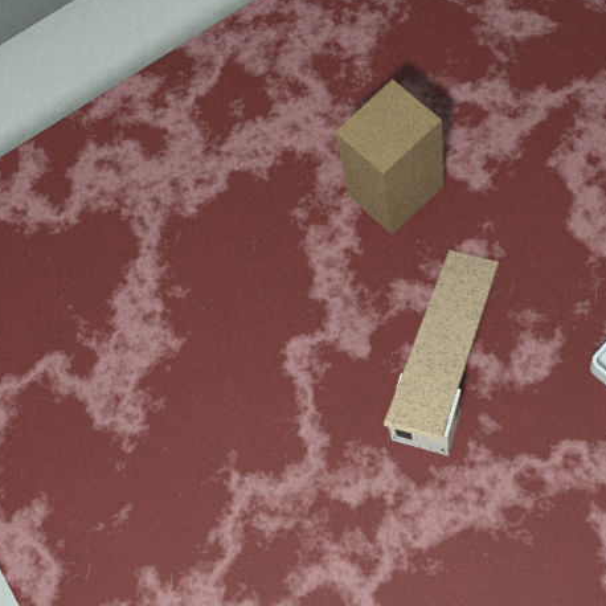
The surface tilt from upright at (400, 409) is 63°.
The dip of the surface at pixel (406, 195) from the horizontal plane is 90°.
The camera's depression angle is 69°.
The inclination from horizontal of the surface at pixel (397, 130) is 0°.
